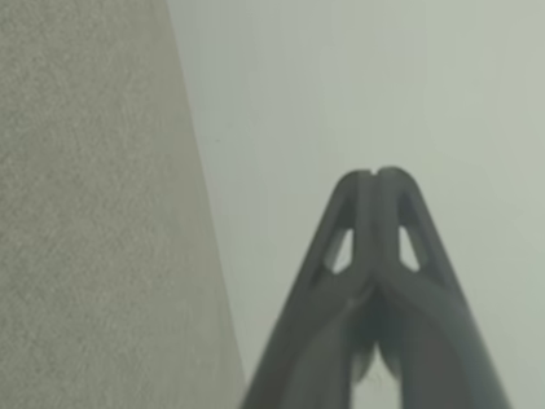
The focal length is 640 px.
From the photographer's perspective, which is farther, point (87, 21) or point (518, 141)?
point (518, 141)

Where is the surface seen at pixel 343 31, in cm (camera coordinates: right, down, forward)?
(6.7, -16.5, 59.9)

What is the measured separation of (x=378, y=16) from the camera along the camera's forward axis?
58.2 centimetres

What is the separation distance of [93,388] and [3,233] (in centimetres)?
9.6

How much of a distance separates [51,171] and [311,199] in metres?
0.484

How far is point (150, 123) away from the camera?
0.351 metres

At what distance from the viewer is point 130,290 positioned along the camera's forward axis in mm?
331

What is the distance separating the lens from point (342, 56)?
2.019ft

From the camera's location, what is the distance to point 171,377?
1.262 feet

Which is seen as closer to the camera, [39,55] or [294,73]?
[39,55]

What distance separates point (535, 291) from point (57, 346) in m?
0.653

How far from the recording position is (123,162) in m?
0.322

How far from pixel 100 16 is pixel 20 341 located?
0.139 meters

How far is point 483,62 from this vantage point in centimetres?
59.3

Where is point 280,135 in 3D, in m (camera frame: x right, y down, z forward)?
(0.009, -0.074, 0.687)

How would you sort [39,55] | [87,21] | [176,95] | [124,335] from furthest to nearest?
[176,95] → [124,335] → [87,21] → [39,55]

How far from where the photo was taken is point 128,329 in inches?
12.99

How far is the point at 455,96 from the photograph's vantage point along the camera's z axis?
2.037 feet

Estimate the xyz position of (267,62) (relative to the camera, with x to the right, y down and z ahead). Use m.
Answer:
(-0.005, -0.140, 0.633)

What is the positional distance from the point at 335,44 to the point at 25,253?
42.4 cm

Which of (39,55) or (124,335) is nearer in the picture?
(39,55)

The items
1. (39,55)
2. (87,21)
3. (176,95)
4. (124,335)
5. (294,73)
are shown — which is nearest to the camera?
(39,55)

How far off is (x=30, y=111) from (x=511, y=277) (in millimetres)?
656
